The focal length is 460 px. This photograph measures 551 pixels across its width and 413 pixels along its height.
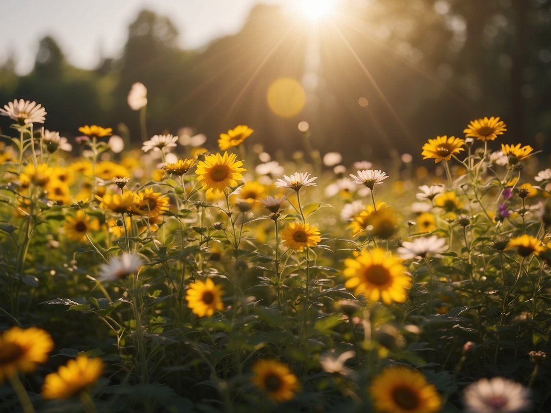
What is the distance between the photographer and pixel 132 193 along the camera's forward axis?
2025mm

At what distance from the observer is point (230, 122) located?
68.3 ft

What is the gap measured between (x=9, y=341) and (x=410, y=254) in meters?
1.29

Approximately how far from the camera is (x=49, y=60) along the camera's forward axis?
36.4 m

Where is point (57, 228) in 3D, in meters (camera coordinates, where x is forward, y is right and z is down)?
(3.22, -1.53, 0.15)

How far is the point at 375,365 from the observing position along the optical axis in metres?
1.53

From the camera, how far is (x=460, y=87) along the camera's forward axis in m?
17.5

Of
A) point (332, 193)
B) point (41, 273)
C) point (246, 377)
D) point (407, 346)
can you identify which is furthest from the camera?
point (332, 193)

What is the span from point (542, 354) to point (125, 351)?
176cm

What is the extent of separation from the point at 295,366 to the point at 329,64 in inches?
709

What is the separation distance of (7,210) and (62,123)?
19.2m

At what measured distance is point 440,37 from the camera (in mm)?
15763

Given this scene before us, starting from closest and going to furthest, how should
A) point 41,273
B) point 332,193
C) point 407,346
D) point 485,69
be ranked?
1. point 407,346
2. point 41,273
3. point 332,193
4. point 485,69

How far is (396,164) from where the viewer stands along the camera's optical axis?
16.1 feet

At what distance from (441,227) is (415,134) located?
58.5ft

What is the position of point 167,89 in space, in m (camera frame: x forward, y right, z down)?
(25.25, -5.90, -6.43)

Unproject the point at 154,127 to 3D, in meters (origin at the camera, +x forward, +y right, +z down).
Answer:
(22.34, -5.88, -3.82)

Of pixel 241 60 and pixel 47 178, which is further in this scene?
pixel 241 60

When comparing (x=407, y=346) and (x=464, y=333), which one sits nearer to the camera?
(x=407, y=346)

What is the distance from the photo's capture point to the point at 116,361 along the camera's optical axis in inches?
92.7

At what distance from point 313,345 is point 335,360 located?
0.76 ft

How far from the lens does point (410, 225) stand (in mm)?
2277
